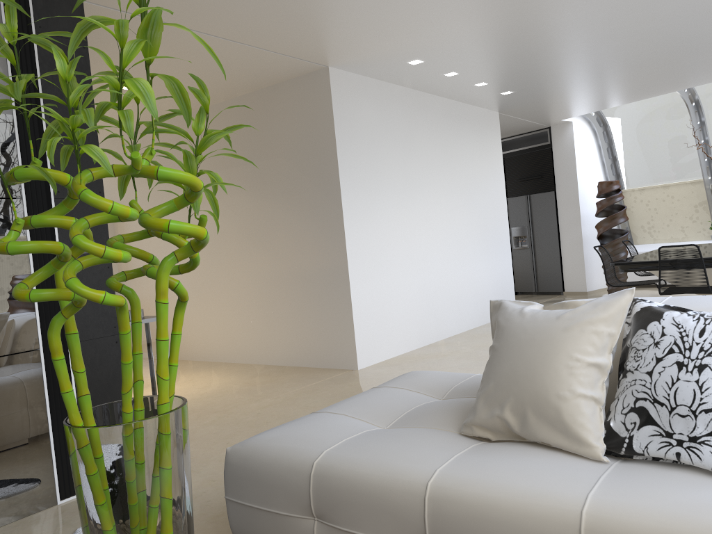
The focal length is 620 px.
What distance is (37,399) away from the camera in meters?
3.14

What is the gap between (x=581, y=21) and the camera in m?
5.25

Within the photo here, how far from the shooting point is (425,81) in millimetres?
6739

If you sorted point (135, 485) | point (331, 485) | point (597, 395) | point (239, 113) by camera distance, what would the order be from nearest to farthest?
point (135, 485) → point (597, 395) → point (331, 485) → point (239, 113)

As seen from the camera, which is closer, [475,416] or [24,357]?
[475,416]

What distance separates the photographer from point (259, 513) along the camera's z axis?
2.27 metres

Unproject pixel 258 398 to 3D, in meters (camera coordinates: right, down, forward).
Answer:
(-0.82, 1.10, 5.16)

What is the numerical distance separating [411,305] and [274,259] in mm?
1577

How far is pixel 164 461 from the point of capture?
101 cm

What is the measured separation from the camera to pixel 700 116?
31.4 ft

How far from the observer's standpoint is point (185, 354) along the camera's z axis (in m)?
7.54

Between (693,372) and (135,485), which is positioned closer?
(135,485)

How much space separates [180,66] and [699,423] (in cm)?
499

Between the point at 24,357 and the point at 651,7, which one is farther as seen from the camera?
the point at 651,7

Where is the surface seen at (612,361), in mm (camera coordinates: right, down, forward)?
(886, 327, 2128)

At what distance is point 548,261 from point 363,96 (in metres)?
5.88

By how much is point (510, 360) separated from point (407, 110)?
5224 millimetres

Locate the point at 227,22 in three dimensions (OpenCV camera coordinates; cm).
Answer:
(-94, -179, 451)

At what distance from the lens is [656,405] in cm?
176

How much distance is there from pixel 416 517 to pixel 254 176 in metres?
5.15

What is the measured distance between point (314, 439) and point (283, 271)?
4.20 meters

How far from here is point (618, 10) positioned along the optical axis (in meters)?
5.05

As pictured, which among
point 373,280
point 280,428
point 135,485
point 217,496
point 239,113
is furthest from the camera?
point 239,113
